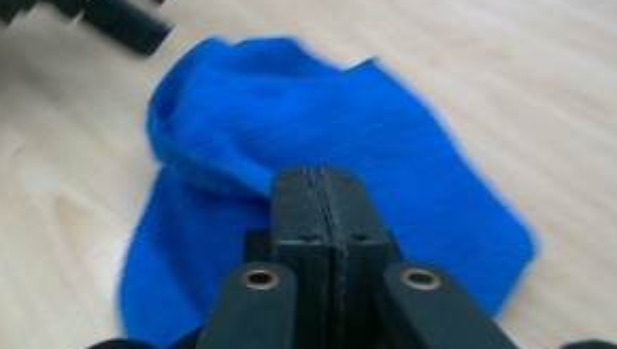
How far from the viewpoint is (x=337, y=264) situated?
8.1 centimetres

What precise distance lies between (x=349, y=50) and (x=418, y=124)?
102 millimetres

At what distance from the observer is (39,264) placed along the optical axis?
0.178 meters

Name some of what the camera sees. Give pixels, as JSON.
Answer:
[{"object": "cloth", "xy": [322, 111]}]

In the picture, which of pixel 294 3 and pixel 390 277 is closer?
pixel 390 277

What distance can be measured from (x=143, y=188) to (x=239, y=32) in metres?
0.146

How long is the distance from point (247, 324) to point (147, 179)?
0.171 m

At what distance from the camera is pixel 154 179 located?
0.216 metres

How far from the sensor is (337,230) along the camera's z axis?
0.084m

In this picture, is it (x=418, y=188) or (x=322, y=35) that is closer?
(x=418, y=188)

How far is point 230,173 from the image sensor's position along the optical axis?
0.604 feet

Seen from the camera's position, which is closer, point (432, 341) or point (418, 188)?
point (432, 341)

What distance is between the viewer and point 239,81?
0.235m

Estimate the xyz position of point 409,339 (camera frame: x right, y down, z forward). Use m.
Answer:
(0.013, 0.022, 0.061)

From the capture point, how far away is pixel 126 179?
214 mm

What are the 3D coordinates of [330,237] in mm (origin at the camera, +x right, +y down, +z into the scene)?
(4, 11, 84)

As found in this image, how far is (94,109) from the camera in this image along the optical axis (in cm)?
24.4

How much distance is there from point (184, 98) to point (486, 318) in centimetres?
18.3
